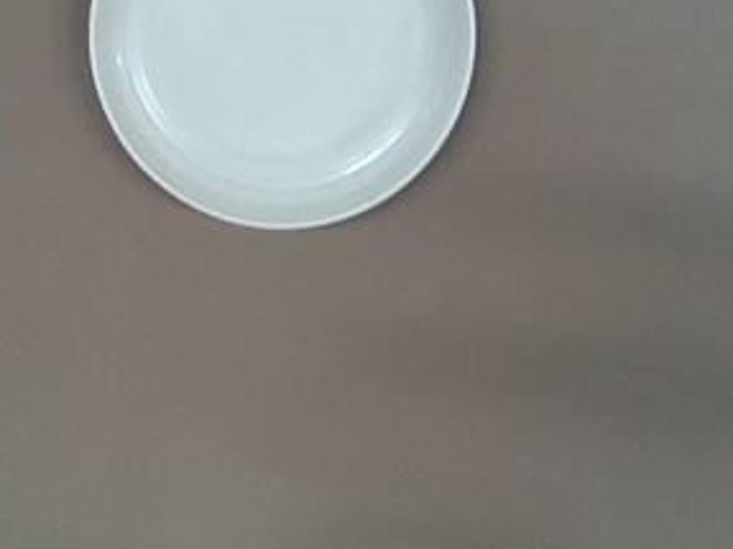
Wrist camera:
[INFO] the spot at 361,389 depth from viewpoint: 24 in
[INFO] the spot at 187,172 to the spot at 624,468 straight line: 13 in
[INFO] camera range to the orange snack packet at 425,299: no orange snack packet in view
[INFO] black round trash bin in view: no
[INFO] can see the beige plate: yes
